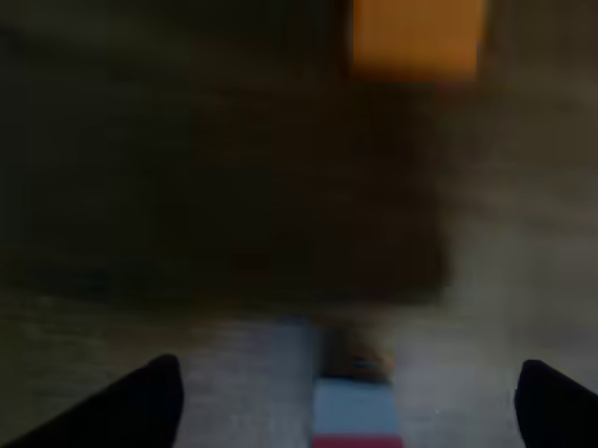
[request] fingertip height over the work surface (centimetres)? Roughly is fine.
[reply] 4
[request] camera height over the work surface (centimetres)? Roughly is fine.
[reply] 12
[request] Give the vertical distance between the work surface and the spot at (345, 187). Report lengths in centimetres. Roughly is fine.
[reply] 0
